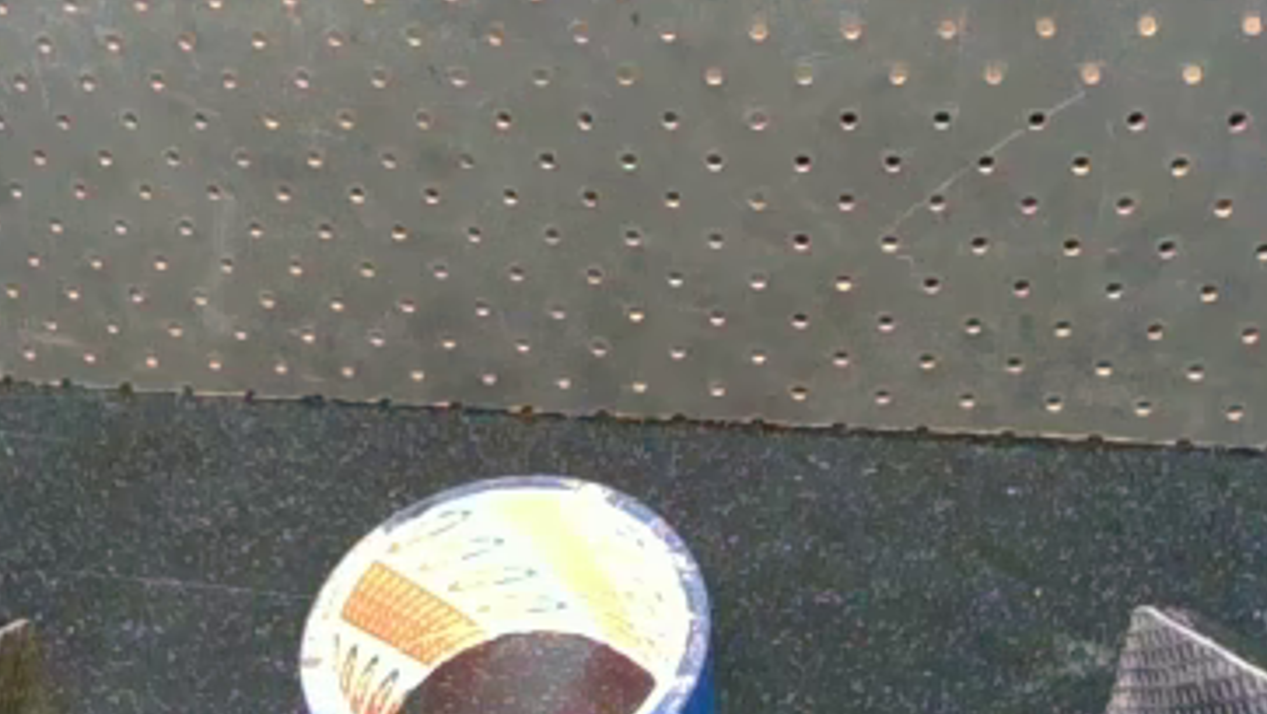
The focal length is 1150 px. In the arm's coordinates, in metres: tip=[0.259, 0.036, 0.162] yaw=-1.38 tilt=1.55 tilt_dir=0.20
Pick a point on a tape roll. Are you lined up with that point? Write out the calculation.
Tape roll: pixel (505, 642)
Going straight down, the gripper lands: below the image
Gap right in the image ≈ -0.036 m
Gap up in the image ≈ 0.149 m
Image right, in the arm's axes = (cos(yaw), sin(yaw)) = (cos(-1.38), sin(-1.38)) = (0.190, -0.982)
Image up, in the arm's axes = (-sin(yaw), cos(yaw)) = (0.982, 0.190)
Move = gap right × image right + gap up × image up = -0.036 × (0.190, -0.982) + 0.149 × (0.982, 0.190) = (0.139, 0.064) m
Goal = tip + move = (0.259, 0.036) + (0.139, 0.064) = (0.398, 0.100) m
Length of the move = √(0.139² + 0.064²) = 0.153 m
Lined up (within 0.02 m)? 0.153 ≥ 0.02, so no
